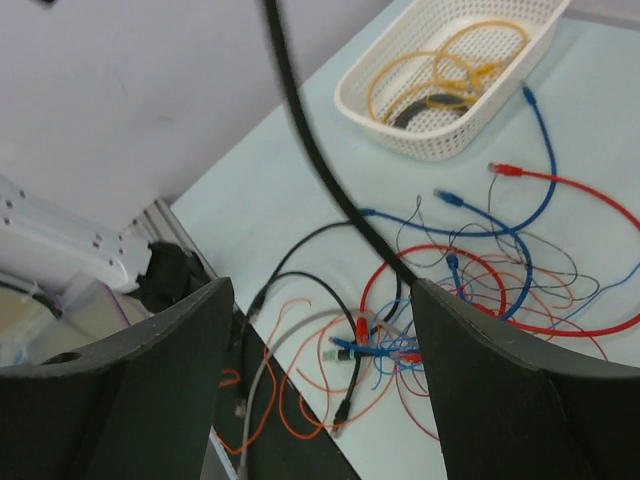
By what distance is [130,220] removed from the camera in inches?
32.06

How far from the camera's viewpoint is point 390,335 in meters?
0.488

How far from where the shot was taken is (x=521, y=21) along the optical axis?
2.095ft

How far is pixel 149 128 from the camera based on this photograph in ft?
2.401

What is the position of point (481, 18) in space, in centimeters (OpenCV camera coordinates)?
(27.7, -39.5, 68.2)

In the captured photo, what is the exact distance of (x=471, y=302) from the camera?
0.468 metres

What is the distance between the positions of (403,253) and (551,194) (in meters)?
0.199

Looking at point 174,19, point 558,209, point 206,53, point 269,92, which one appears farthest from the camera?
point 269,92

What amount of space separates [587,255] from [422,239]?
0.627 ft

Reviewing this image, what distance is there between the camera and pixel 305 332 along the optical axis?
21.19 inches

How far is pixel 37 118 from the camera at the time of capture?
2.036 feet

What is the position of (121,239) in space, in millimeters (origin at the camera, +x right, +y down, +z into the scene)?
(-252, -4, 482)

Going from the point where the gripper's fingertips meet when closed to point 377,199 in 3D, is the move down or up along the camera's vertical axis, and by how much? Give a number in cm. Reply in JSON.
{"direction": "up", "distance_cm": 8.2}

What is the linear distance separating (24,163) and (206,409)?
727mm

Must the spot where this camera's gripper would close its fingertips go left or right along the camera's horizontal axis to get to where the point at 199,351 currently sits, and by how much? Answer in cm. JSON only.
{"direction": "left", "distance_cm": 3.4}

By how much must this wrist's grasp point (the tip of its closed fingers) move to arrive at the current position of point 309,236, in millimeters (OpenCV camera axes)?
(-22, -26, 462)

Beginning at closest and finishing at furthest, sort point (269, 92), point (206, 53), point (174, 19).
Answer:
point (174, 19) → point (206, 53) → point (269, 92)

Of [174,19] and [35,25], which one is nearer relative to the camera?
[35,25]

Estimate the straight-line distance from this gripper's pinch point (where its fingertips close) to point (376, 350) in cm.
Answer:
35.2

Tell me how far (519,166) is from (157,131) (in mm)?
633

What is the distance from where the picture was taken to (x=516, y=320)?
1.437 ft

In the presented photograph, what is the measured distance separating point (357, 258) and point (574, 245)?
268mm

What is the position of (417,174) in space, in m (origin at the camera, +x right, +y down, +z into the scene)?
(0.140, -0.102, 0.589)

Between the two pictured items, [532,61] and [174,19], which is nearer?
[532,61]

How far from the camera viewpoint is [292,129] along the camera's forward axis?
75.6 cm

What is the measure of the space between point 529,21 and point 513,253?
0.415 metres

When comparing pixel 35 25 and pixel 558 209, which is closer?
pixel 558 209
